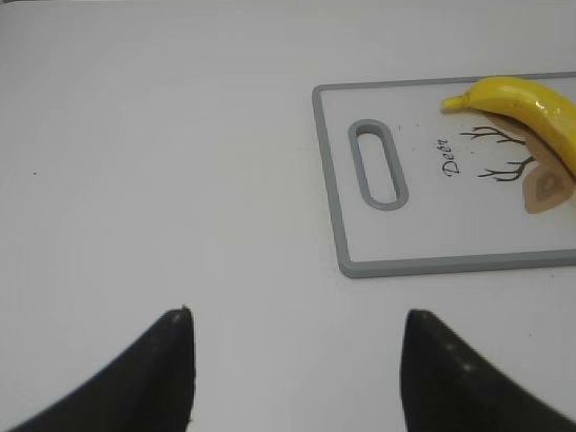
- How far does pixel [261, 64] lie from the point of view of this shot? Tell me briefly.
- The camera sees pixel [261, 64] at a depth of 561mm.
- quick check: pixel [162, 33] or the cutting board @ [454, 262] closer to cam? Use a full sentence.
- Looking at pixel [162, 33] and the cutting board @ [454, 262], what sits nearer the lens is the cutting board @ [454, 262].
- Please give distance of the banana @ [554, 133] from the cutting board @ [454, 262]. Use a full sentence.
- In the real scene, the banana @ [554, 133] and the cutting board @ [454, 262] are separated by 162mm, point to point.
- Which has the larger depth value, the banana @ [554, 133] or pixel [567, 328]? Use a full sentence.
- Of the banana @ [554, 133] and pixel [567, 328], the camera is farther from the banana @ [554, 133].
